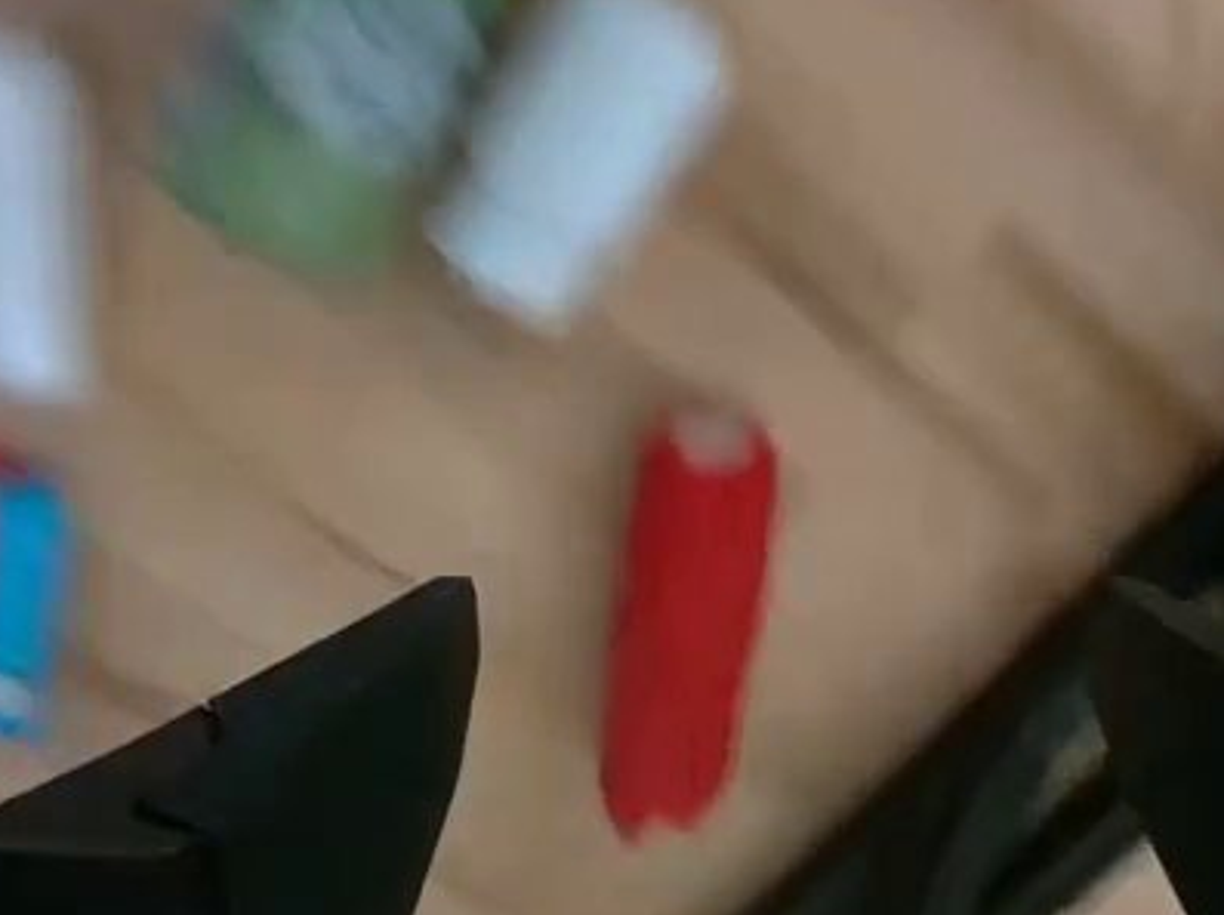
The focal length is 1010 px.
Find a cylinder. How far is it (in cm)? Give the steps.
Pixel: (679, 620)
Edge pixels: (612, 619), (756, 636)
Span in the image = √((756 − 612)² + (636 − 619)²) = 145 px
Actual span ≈ 4.0 cm
Distance = focal length × actual span / span in the image = 1010 × 4.0 / 145 = 27.9 cm
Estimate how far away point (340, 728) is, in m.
0.072
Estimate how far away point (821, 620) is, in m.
0.291
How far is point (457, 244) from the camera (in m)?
0.230
